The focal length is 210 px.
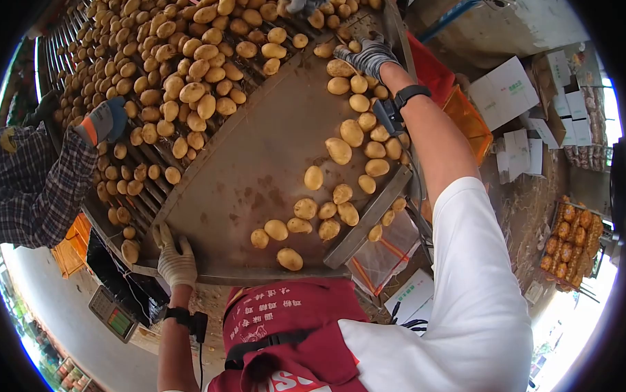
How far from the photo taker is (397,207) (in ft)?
1.563

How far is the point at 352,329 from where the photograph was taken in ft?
0.689

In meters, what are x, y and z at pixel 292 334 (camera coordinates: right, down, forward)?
(-0.030, 0.211, 0.269)

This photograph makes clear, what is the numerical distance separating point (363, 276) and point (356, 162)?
45.3 centimetres

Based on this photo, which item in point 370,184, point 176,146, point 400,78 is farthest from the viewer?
point 370,184

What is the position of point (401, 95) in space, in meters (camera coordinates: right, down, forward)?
(0.142, -0.158, 0.287)

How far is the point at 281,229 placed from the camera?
0.427m

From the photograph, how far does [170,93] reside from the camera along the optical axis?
305 mm

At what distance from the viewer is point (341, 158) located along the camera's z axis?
0.419 metres

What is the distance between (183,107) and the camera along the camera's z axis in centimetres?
34.7

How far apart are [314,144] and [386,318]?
156.6 cm

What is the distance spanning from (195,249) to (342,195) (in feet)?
1.204

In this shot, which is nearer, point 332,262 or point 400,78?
point 400,78

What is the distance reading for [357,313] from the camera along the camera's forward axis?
34.9 cm

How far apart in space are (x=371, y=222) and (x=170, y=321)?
46.9 cm

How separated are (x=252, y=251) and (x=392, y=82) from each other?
45.7 cm

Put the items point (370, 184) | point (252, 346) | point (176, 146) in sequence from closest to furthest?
point (252, 346) → point (176, 146) → point (370, 184)

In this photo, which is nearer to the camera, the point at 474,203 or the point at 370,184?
the point at 474,203

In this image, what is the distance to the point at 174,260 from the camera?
0.356 m

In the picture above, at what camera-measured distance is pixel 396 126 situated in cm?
32.3

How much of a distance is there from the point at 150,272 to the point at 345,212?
0.494 metres

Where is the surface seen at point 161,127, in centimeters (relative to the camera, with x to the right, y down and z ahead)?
(-31.8, -14.3, 34.1)
